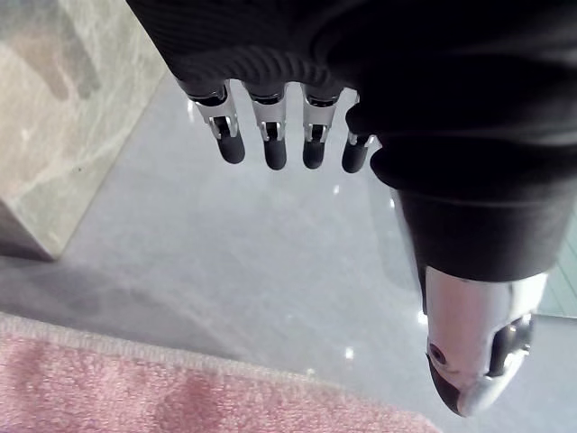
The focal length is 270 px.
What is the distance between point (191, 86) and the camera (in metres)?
0.102

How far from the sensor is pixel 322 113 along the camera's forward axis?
15.1 cm

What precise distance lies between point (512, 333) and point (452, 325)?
0.014 metres

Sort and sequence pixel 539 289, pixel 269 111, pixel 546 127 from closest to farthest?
pixel 546 127 < pixel 539 289 < pixel 269 111

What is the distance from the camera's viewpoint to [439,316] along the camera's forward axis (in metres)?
0.081

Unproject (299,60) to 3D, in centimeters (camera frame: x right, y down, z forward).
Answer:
(0.0, -4.4, 7.4)

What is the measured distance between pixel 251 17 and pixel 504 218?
70mm

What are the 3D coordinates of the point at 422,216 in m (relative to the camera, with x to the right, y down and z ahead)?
(0.030, -0.002, 0.066)

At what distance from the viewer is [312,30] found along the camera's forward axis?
60mm

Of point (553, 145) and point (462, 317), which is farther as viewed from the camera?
point (462, 317)

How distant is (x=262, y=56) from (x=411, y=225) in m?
0.062

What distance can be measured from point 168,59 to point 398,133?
7.5 cm

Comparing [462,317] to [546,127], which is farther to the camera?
[462,317]

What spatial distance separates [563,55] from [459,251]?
39mm

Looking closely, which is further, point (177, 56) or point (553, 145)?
point (177, 56)

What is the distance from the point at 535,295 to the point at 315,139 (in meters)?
0.150

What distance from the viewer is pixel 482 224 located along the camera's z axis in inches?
2.18

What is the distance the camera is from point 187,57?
0.267 ft

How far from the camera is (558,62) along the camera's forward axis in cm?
4.0

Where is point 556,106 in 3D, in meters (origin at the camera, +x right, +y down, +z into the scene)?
(0.040, -0.018, 0.042)

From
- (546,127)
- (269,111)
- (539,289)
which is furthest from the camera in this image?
(269,111)

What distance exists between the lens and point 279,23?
2.45 inches

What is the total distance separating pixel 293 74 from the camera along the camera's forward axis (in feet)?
0.276
